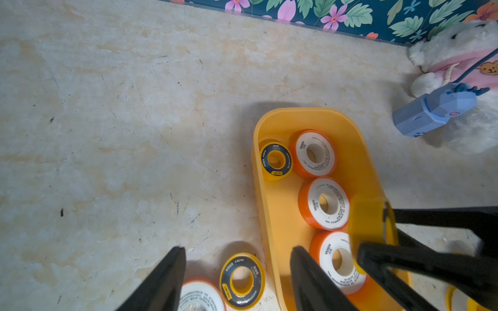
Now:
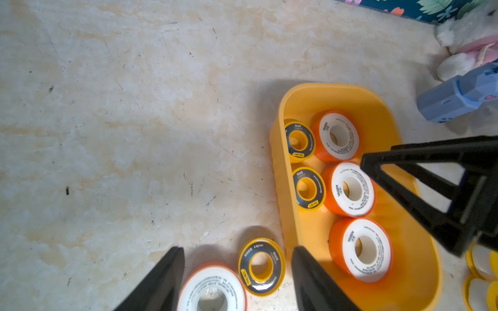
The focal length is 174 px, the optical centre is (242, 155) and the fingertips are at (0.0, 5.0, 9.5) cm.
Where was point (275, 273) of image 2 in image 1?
[256, 287]
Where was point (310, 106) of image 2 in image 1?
[288, 126]
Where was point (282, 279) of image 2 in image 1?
[262, 293]
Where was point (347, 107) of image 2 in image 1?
[322, 127]
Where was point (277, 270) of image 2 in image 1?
[257, 284]
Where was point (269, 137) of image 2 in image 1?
[250, 156]
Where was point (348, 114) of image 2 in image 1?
[324, 133]
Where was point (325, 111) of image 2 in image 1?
[302, 130]
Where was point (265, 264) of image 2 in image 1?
[246, 279]
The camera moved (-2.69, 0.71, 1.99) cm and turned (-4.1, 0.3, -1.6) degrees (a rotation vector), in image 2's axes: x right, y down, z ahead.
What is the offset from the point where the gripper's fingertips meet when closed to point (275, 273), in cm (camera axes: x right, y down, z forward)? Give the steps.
In image 1: (256, 287)
Lens distortion: small
Without the rotation = (256, 287) rotated by (4.1, -0.3, 1.6) degrees = (251, 269)
Disparity in x = 251 - 275 = -24 px
Pixels from centre = 251 - 242 = 9 px
Depth = (focal length * move right - pixels from centre * move ahead) / disparity = (174 * (-2.69) - 9 * 1.99) / (-24) = (-468.06 - 17.91) / (-24) = -485.97 / (-24) = 20.2 cm
Right of the camera: about 3.9 cm
Down from the camera: about 12.9 cm
Offset = (right, down, depth) - fingertips = (3.9, 12.9, 20.2) - (0.0, 5.0, 9.5) = (3.9, 7.9, 10.7) cm
Would closing now pinch that exact spot? no
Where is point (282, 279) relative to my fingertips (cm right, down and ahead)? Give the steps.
In image 1: (262, 293)
Lens distortion: small
Without the rotation = (262, 293) rotated by (4.1, -0.3, 1.6) degrees = (257, 274)
Disparity in x = 257 - 282 = -25 px
Pixels from centre = 257 - 242 = 15 px
Depth = (focal length * move right - pixels from centre * move ahead) / disparity = (174 * (-2.69) - 15 * 1.99) / (-25) = (-468.06 - 29.85) / (-25) = -497.91 / (-25) = 19.9 cm
Right of the camera: about 4.6 cm
Down from the camera: about 13.3 cm
Offset = (right, down, depth) - fingertips = (4.6, 13.3, 19.9) - (0.0, 5.0, 9.5) = (4.6, 8.3, 10.4) cm
Would closing now pinch that exact spot? no
